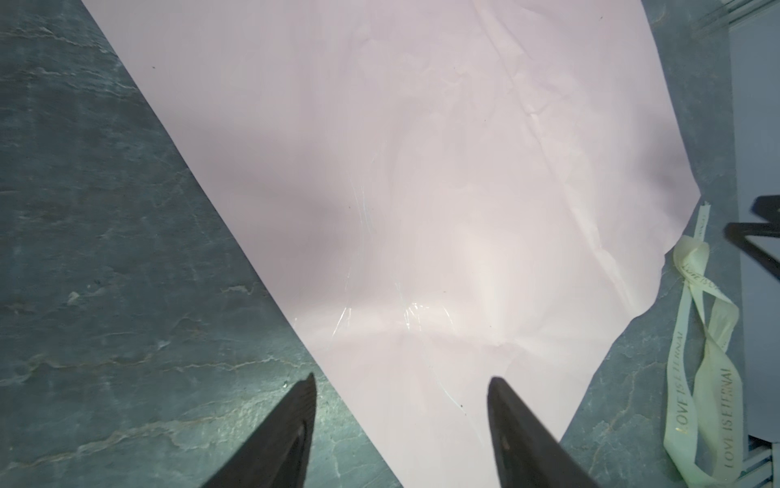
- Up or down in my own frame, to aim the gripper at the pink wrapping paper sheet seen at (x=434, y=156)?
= up
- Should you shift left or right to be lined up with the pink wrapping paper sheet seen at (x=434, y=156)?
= right
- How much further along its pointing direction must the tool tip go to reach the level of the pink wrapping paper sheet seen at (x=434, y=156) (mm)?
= 160
